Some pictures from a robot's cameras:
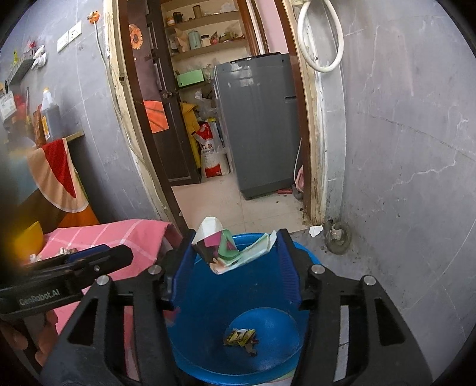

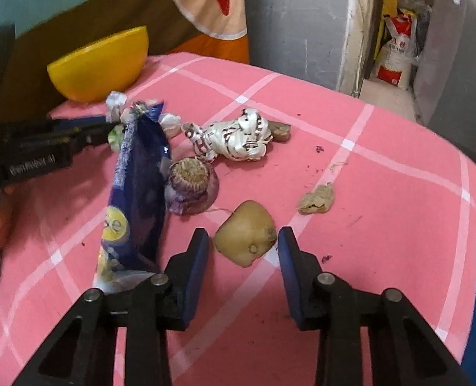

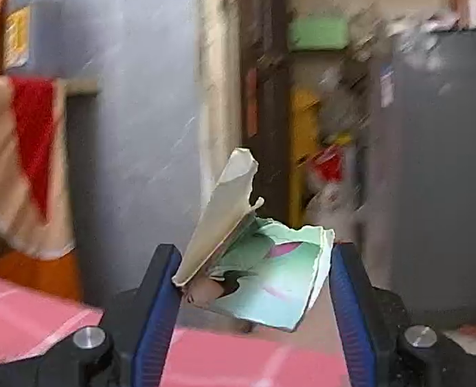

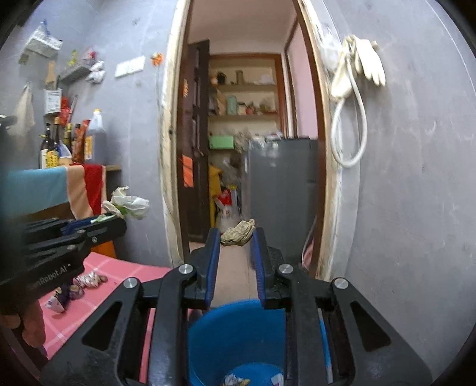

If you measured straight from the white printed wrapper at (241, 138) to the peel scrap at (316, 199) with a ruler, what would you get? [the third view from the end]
6.0 cm
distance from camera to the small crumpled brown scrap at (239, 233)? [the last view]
12.4 cm
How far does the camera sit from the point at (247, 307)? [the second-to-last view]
11.8 cm
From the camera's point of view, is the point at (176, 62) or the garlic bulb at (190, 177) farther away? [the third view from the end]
The point at (176, 62)
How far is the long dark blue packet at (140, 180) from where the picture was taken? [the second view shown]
11.8 cm
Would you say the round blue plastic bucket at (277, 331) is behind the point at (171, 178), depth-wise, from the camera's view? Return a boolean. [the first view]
False
